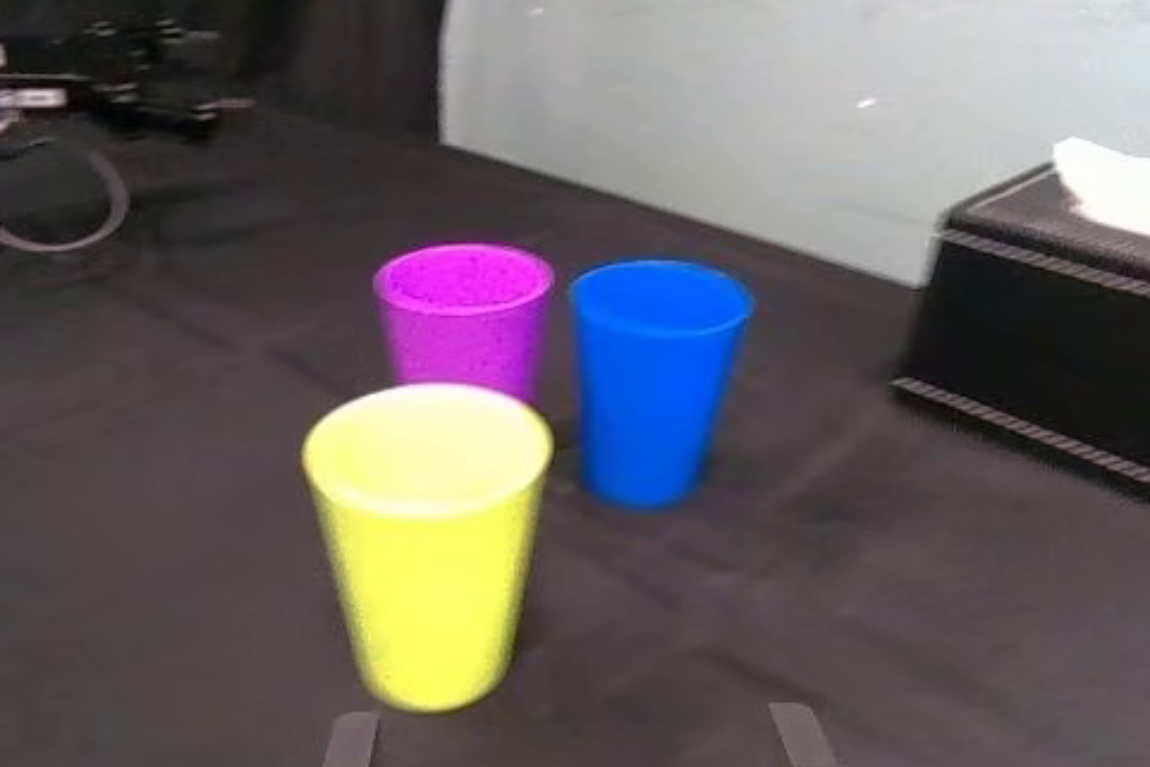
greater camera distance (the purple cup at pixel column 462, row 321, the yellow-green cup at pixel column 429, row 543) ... purple cup
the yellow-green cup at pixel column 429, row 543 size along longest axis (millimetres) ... 95
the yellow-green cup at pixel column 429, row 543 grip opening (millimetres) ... 58
